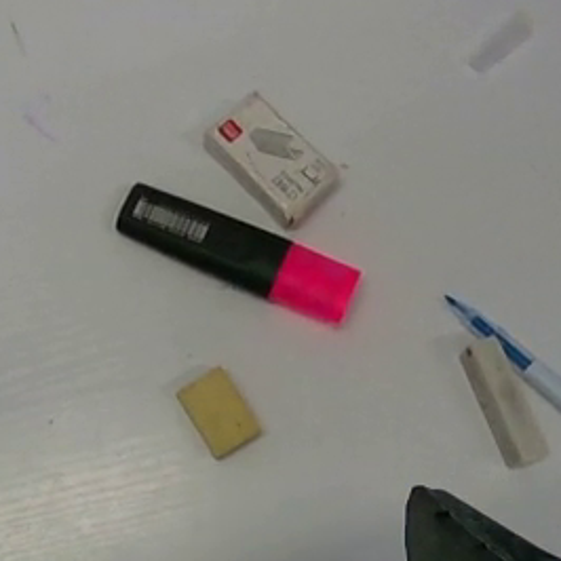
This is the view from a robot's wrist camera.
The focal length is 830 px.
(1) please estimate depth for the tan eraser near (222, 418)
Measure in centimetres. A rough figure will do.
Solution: 34 centimetres.
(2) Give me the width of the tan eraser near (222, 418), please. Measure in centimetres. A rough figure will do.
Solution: 2 centimetres.
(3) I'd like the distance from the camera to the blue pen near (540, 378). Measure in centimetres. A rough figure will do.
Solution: 35 centimetres.
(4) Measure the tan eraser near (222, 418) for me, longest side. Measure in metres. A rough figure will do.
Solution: 0.03 metres.
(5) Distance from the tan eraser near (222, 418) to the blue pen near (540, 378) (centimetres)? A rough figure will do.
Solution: 14 centimetres.
